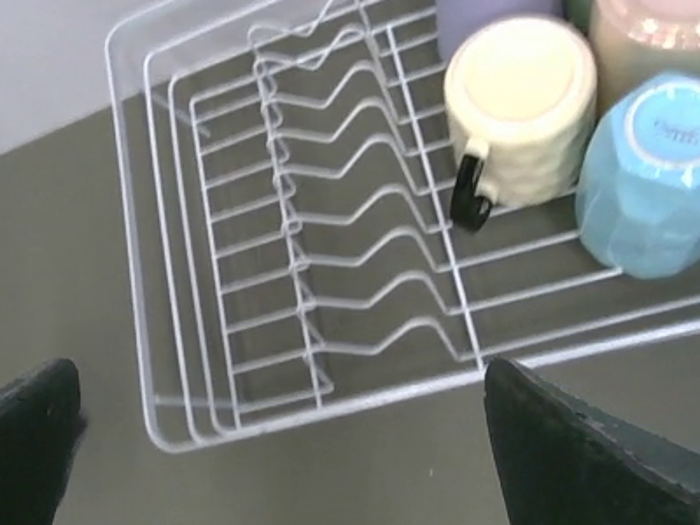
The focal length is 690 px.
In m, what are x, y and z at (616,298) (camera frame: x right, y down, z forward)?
(0.171, 0.023, 0.454)

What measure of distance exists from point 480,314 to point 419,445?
0.098m

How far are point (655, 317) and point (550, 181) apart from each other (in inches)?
4.33

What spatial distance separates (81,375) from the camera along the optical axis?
0.545 m

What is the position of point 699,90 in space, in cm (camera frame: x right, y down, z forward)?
(16.7, -8.3, 34.3)

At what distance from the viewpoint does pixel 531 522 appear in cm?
12.2

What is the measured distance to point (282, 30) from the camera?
58.4 centimetres

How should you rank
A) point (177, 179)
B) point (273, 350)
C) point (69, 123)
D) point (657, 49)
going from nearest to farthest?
point (657, 49)
point (273, 350)
point (177, 179)
point (69, 123)

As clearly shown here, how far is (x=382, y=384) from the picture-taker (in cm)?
47.9

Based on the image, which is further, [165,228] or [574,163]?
[165,228]

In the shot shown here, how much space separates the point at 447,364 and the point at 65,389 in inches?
14.15

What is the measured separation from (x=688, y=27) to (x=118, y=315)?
43.9 cm

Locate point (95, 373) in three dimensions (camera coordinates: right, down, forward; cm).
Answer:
(-20.7, 9.1, 54.2)

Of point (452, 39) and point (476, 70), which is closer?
point (476, 70)

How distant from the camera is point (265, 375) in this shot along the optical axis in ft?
1.649

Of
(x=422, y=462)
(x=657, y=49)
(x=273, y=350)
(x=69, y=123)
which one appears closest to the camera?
(x=657, y=49)

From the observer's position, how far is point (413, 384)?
46.7 cm

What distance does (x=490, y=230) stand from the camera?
488mm

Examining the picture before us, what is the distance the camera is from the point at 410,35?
1.799 feet

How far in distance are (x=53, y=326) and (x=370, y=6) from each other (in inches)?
14.82

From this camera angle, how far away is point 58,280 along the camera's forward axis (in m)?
0.577

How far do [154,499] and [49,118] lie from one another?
1.172ft

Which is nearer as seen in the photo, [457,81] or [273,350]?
[457,81]
